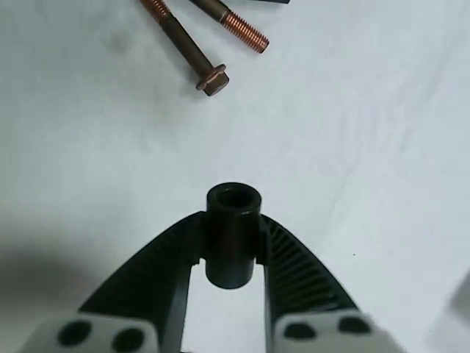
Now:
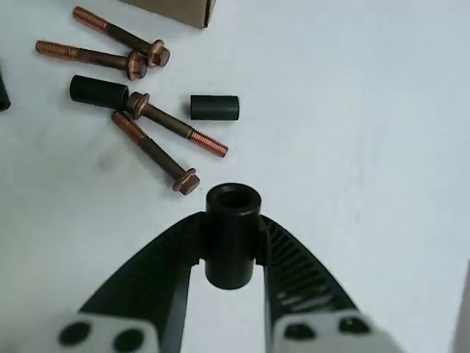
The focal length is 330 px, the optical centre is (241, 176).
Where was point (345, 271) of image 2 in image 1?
[376, 205]
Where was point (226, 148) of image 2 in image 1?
[267, 42]
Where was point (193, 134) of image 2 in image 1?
[228, 17]
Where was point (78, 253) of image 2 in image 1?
[89, 145]
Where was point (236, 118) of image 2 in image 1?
[286, 2]
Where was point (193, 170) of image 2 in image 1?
[223, 66]
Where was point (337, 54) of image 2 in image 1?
out of view
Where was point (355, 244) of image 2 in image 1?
[396, 178]
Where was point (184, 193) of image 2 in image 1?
[209, 94]
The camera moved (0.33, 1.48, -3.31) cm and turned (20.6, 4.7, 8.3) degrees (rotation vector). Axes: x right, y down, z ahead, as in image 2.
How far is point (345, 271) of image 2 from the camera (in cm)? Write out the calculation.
In image 1: (376, 205)
Lens distortion: small
Without the rotation = (376, 205) rotated by (-20.6, -4.7, -8.3) degrees = (368, 311)
Parallax in y = 311 - 271 = 40 px
Pixels from centre = 311 - 176 = 135 px
Depth = (focal length · move down - pixels from centre · move ahead) / parallax = (330 · 1.48 - 135 · (-3.31)) / 40 = (488.4 - (-446.85)) / 40 = 935.25 / 40 = 23.4 cm
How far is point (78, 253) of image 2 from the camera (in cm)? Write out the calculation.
In image 1: (89, 145)
Lens distortion: small
Without the rotation = (89, 145) rotated by (-20.6, -4.7, -8.3) degrees = (53, 294)
Parallax in y = 294 - 253 = 41 px
Pixels from centre = 294 - 176 = 118 px
Depth = (focal length · move down - pixels from centre · move ahead) / parallax = (330 · 1.48 - 118 · (-3.31)) / 41 = (488.4 - (-390.58)) / 41 = 878.98 / 41 = 21.4 cm
